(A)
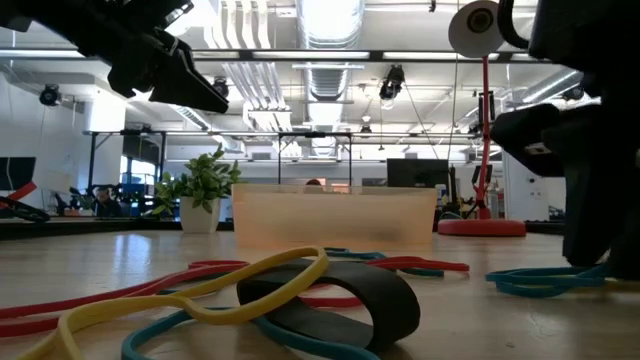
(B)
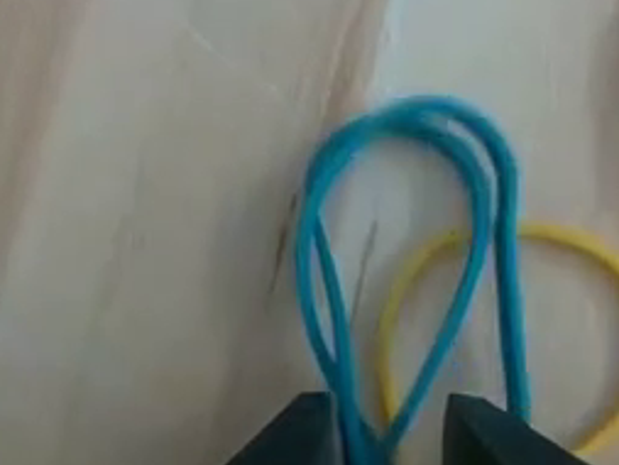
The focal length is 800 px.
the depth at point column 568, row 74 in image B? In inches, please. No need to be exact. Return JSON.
{"value_in": 5}
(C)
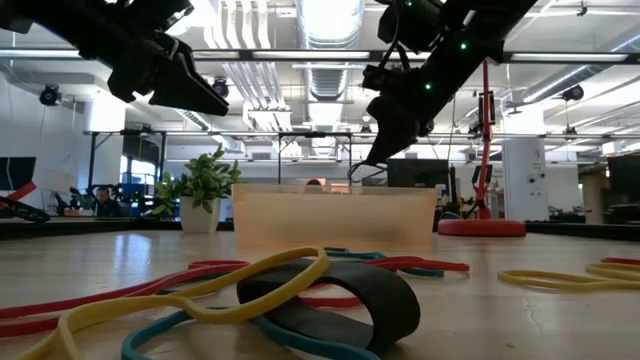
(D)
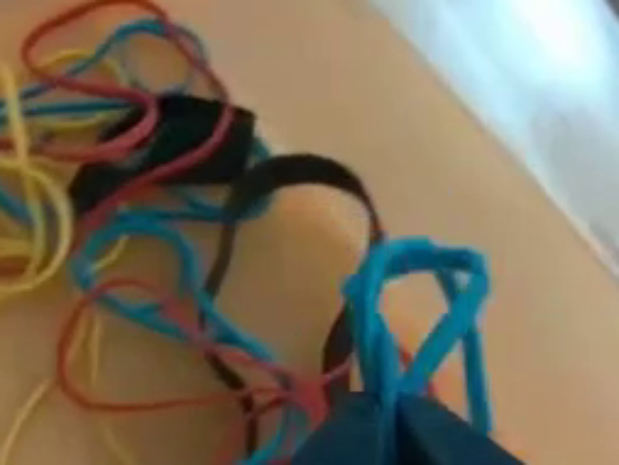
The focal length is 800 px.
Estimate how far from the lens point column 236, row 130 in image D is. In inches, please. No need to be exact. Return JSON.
{"value_in": 9}
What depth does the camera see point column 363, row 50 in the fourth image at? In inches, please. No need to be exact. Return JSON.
{"value_in": 11}
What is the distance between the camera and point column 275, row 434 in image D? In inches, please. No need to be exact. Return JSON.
{"value_in": 8}
